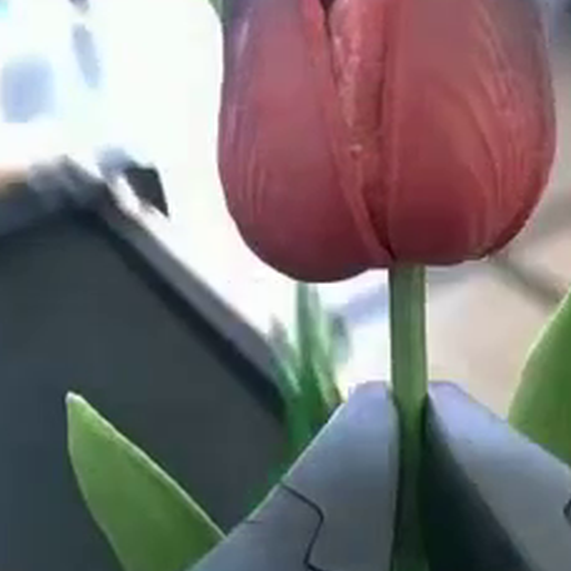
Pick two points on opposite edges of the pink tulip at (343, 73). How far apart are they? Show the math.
True size ≈ 3.9 cm
Edges: (221, 97), (541, 36)
Size in the image = √((541 − 221)² + (97 − 36)²) = 326 px
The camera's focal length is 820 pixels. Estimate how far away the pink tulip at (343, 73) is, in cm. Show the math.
Distance = focal length × true size ÷ size in the image = 820 × 3.9 ÷ 326 = 9.8 cm
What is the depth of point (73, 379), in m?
0.51
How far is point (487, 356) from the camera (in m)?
1.77
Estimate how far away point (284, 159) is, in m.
0.10
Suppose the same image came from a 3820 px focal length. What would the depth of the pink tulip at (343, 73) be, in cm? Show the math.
Distance = focal length × true size ÷ size in the image = 3820 × 3.9 ÷ 326 = 45.7 cm
